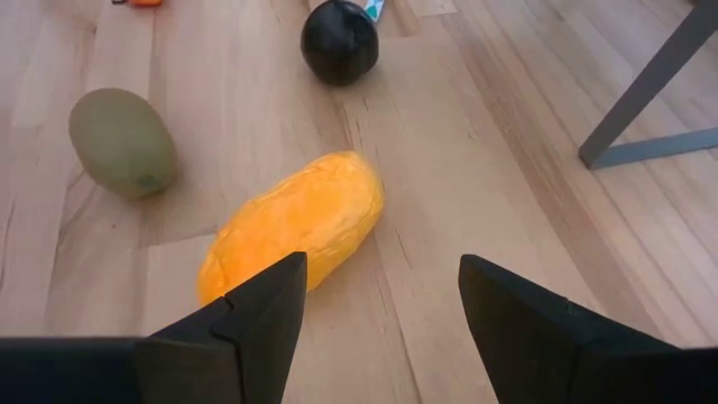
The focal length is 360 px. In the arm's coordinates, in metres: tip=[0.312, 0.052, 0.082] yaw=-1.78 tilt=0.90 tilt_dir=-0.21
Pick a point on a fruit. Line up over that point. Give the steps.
Fruit: pixel (294, 228)
Going straight down, the gripper lands at: (375, 332)
Gap right in the picture ≈ -0.039 m
Gap up in the picture ≈ 0.037 m
Picture right, in the arm's axes = (cos(yaw), sin(yaw)) = (cos(-1.78), sin(-1.78)) = (-0.208, -0.978)
Picture up, in the arm's axes = (-sin(yaw), cos(yaw)) = (0.978, -0.208)
Move = gap right · picture right + gap up · picture up = -0.039 · (-0.208, -0.978) + 0.037 · (0.978, -0.208) = (0.044, 0.030) m
Target = tip + move = (0.312, 0.052) + (0.044, 0.030) = (0.356, 0.082) m
Length of the move = √(0.044² + 0.030²) = 0.053 m
Already lined up (within 0.02 m)? 0.053 ≥ 0.02, so no
